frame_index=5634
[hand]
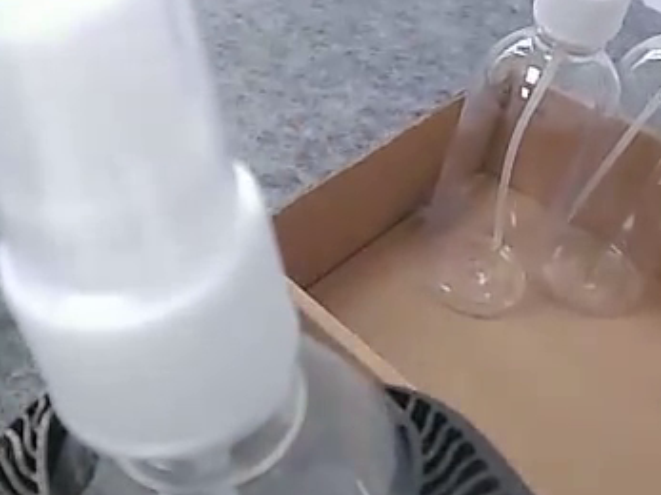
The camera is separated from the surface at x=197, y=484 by 0.103 m.
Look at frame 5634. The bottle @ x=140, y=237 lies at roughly 0.080 m from the camera.
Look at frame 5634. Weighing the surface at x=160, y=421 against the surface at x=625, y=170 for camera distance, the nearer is the surface at x=160, y=421.
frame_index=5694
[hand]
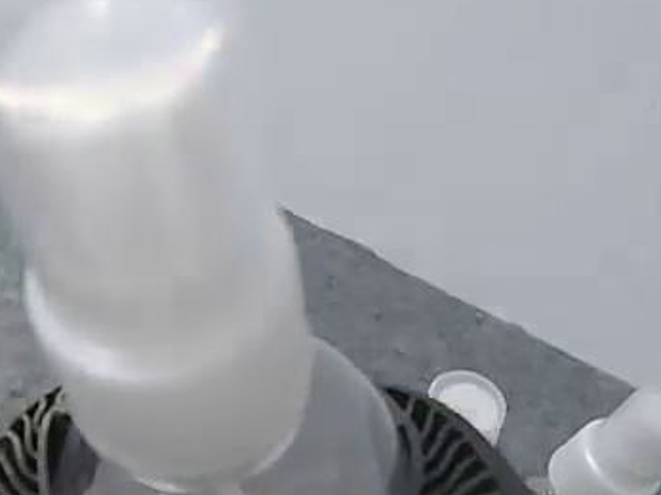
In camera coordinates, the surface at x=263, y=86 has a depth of 0.551 m.
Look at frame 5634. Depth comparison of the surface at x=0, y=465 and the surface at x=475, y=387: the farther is the surface at x=475, y=387.
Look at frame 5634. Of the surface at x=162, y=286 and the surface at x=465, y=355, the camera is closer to the surface at x=162, y=286.
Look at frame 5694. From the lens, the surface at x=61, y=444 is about 0.107 m away.
